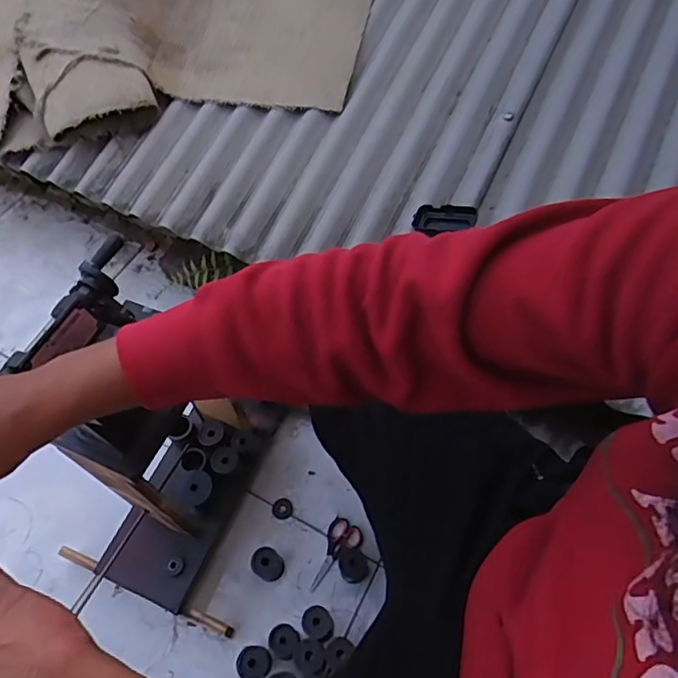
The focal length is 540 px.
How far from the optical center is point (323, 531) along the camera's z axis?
92.0 cm

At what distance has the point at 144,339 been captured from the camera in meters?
0.387

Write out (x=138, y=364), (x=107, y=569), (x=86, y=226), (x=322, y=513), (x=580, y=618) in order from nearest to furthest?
(x=580, y=618) → (x=138, y=364) → (x=107, y=569) → (x=322, y=513) → (x=86, y=226)

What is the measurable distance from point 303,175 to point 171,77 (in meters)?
0.367

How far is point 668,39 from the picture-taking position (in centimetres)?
104.7

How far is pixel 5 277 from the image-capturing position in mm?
1276

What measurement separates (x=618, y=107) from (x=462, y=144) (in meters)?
0.314

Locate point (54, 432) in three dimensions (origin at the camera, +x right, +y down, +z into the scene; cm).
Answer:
(-20.1, 6.6, 38.5)

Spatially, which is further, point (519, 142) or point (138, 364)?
point (519, 142)

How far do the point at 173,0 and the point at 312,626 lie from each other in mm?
1308

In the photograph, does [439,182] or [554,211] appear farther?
[439,182]

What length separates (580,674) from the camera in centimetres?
32.5

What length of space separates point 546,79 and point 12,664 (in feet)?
4.111

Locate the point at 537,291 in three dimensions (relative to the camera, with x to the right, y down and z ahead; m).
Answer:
(0.120, -0.029, 0.329)

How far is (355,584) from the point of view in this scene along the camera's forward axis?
2.863 feet

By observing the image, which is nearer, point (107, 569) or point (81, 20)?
point (107, 569)

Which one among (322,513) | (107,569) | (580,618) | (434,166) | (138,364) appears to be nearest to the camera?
(580,618)

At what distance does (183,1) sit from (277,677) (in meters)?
1.374

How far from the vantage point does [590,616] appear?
332 millimetres

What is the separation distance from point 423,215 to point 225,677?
80.6 cm

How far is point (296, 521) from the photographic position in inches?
36.75

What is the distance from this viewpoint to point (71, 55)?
112.1cm

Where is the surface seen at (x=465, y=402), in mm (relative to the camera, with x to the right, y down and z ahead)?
(95, 48, 411)
